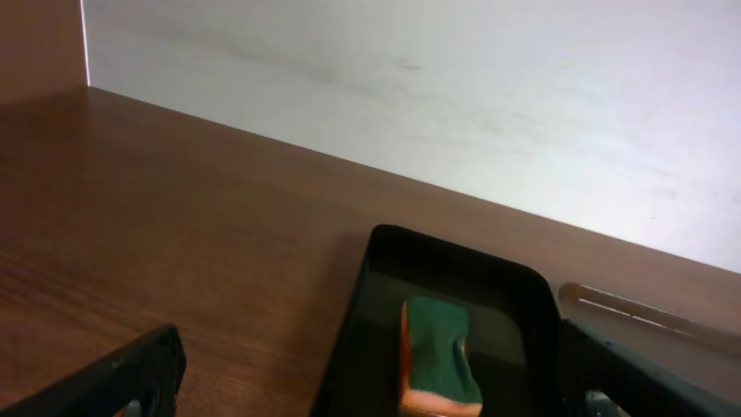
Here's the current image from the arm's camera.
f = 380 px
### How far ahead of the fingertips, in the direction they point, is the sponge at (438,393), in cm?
10.4 centimetres

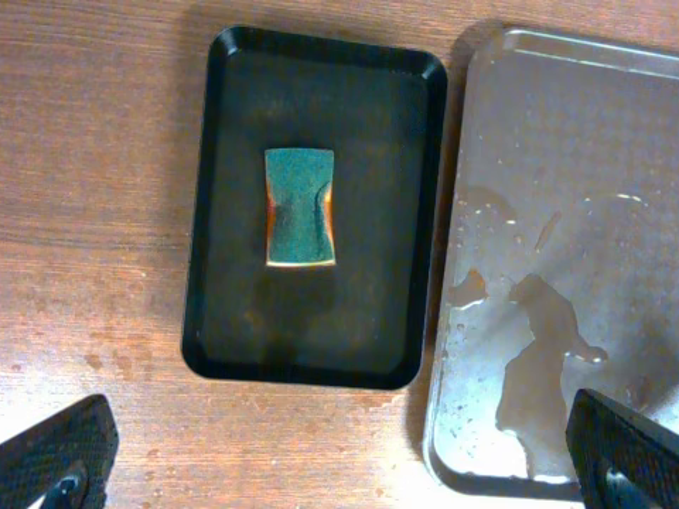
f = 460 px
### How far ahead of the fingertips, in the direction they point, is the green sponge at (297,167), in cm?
29.0 centimetres

